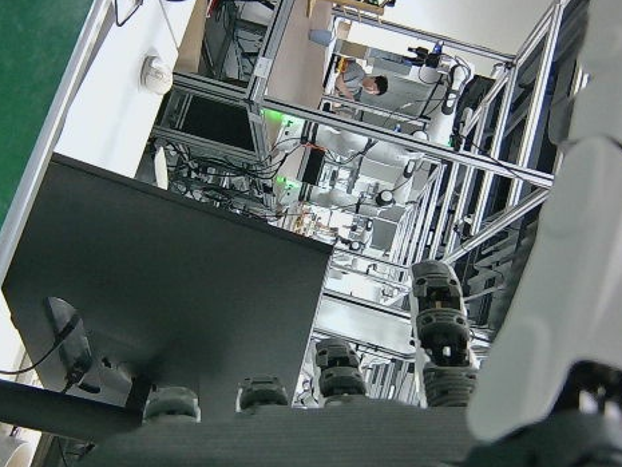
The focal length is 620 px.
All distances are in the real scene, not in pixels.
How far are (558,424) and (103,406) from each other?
0.612m

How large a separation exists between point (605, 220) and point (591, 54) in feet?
0.087

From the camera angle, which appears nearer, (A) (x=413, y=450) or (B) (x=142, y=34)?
(A) (x=413, y=450)

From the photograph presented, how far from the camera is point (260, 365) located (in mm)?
584

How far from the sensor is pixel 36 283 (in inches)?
23.26

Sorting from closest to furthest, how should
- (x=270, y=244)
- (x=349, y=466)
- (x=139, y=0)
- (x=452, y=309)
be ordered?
(x=349, y=466) → (x=452, y=309) → (x=270, y=244) → (x=139, y=0)

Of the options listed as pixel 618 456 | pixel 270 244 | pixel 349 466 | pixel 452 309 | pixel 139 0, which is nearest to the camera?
pixel 618 456

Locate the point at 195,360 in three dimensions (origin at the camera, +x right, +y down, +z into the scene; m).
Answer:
(-0.114, 0.126, 0.608)

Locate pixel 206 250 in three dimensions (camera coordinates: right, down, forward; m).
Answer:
(-0.083, 0.014, 0.491)

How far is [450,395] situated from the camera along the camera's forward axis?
0.192 metres

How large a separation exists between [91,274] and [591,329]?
0.537 meters

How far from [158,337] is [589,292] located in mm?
564

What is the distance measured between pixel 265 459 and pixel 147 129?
1.188 metres

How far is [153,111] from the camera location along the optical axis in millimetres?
1210

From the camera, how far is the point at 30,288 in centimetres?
60.3

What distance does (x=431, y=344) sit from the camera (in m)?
0.202

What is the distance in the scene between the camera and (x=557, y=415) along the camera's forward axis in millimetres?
70

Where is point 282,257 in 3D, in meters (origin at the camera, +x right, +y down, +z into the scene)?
(-0.022, 0.019, 0.476)

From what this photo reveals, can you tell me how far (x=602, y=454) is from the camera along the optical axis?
0.211 ft

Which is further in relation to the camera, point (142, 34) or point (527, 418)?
point (142, 34)

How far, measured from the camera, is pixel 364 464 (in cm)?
8.5

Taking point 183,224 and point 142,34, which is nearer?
point 183,224
